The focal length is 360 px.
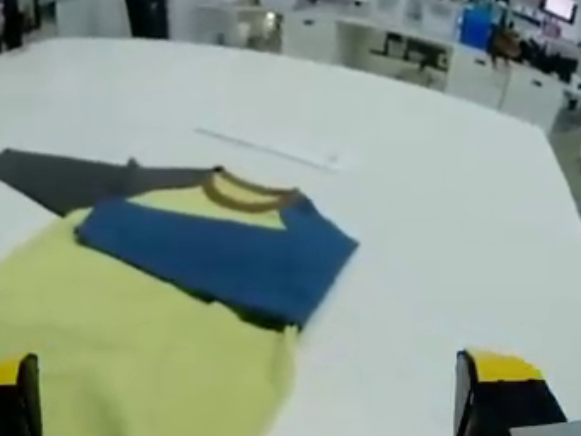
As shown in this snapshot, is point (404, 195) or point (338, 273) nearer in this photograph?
point (338, 273)

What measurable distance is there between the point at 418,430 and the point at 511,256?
291 mm

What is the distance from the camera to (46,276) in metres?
0.333

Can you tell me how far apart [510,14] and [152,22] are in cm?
493.7

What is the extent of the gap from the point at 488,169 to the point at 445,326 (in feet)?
1.330

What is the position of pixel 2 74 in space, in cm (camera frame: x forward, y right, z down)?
(101.4, -113.0, -57.1)

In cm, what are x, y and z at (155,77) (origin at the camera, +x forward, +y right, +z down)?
(88.6, -36.2, -38.6)

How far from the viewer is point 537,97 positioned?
5.793ft

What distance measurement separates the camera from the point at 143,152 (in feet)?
1.842

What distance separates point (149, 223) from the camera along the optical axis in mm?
418

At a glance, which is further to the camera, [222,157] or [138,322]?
[222,157]

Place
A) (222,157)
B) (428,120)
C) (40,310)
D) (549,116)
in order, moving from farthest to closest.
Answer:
(549,116), (428,120), (222,157), (40,310)

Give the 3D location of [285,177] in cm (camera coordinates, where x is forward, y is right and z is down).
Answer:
(52.9, -0.7, -5.9)

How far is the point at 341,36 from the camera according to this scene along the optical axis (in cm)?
227.2

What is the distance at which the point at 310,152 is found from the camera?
59.6cm

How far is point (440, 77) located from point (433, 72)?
18.4 cm

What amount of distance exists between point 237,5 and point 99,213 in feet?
8.038

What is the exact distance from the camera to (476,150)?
0.675m

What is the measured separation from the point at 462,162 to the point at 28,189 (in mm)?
756

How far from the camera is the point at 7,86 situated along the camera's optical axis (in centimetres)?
87.6

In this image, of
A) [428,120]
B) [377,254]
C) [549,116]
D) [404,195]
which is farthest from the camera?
[549,116]

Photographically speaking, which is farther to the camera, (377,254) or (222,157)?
(222,157)

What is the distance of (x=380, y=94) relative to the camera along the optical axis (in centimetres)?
87.4
